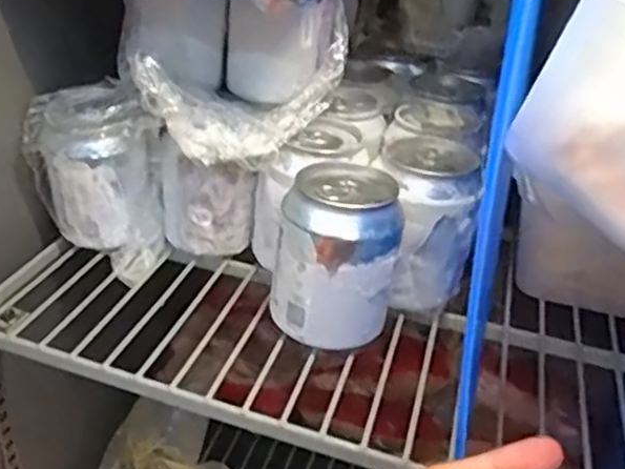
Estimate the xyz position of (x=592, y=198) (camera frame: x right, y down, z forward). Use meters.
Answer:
(0.092, -0.012, 0.238)

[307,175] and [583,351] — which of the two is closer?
[307,175]

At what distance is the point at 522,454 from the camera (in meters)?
0.268

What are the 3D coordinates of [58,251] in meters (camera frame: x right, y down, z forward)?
(-0.172, 0.012, 0.439)

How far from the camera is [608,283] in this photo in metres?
0.440

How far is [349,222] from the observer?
0.341m

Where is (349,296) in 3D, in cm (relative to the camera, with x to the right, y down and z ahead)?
(1.8, 3.2, 35.5)

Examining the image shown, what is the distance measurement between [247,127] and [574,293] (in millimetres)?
229

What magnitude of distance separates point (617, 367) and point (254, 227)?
0.745 ft

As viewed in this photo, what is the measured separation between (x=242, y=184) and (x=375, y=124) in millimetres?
102

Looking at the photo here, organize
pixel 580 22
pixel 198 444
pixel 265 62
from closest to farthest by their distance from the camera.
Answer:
pixel 580 22 → pixel 265 62 → pixel 198 444

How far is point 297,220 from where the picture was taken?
1.138 feet

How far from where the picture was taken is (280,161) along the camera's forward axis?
1.324 ft

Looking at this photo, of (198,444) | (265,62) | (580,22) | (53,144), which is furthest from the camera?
(198,444)

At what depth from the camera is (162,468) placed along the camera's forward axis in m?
0.554

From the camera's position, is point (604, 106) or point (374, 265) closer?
point (604, 106)

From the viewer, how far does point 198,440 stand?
569mm

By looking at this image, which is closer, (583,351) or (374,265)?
(374,265)

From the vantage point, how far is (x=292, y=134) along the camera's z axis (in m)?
0.399

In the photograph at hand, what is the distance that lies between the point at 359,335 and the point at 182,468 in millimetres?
269

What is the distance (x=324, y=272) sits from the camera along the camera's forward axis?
0.350m

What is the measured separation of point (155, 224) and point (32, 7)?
0.185 m

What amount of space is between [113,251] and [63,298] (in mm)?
52
